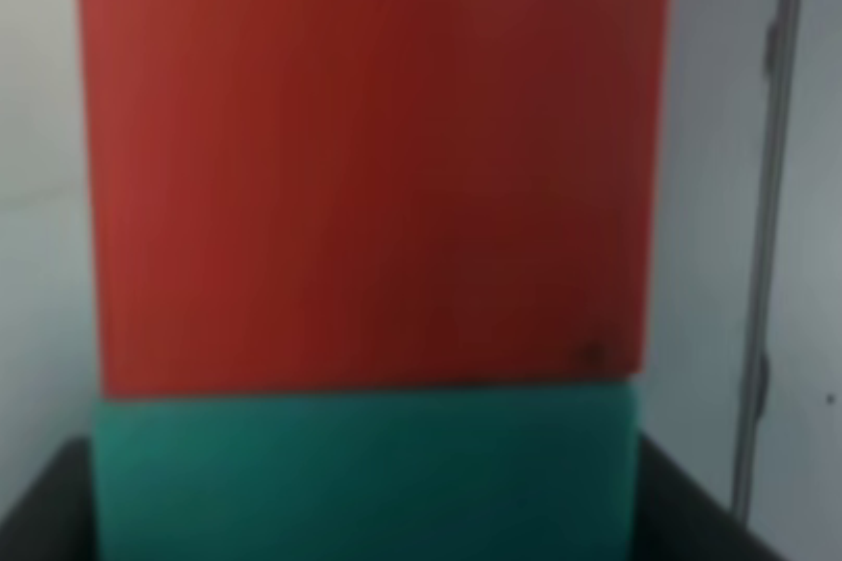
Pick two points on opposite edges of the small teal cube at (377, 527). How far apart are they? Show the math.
Physical size ≈ 4.1 cm
Endpoints: (96, 527), (632, 527)
Apparent size = 632 − 96 = 536 px
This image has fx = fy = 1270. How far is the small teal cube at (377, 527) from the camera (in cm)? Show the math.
Depth = focal length × physical size / apparent size = 1270 × 4.1 / 536 = 9.7 cm
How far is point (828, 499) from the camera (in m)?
0.100
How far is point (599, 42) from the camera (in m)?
0.089
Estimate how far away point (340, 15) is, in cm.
8.6
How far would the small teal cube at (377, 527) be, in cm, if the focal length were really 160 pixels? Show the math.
Depth = focal length × physical size / apparent size = 160 × 4.1 / 536 = 1.2 cm
